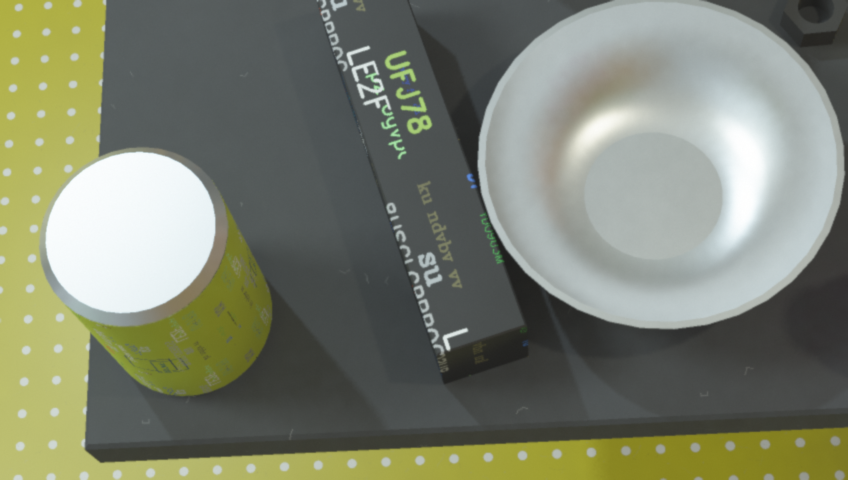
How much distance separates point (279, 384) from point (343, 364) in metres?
0.029

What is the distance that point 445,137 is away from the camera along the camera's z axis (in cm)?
67.6

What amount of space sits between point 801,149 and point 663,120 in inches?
2.60

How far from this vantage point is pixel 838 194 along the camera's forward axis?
65.0 cm

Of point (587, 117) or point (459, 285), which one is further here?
point (587, 117)

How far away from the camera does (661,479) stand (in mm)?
1300

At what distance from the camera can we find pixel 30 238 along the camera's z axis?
1.423 meters

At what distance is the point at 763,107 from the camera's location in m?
0.697

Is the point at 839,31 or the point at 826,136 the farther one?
the point at 839,31

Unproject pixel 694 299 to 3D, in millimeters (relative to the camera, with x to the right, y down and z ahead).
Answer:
(116, 26, 672)

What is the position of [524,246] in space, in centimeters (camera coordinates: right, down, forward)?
(4.3, 0.3, 67.2)

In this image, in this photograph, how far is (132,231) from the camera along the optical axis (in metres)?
0.602

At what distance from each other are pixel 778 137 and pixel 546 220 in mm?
109

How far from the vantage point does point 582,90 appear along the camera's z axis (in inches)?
27.99

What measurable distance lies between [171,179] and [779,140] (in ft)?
0.884

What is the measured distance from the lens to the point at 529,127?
701 mm

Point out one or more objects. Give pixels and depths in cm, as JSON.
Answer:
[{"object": "bowl", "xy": [661, 162], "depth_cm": 70.9}, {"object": "can", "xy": [157, 270], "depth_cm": 59.5}]

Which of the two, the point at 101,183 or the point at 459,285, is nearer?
the point at 101,183
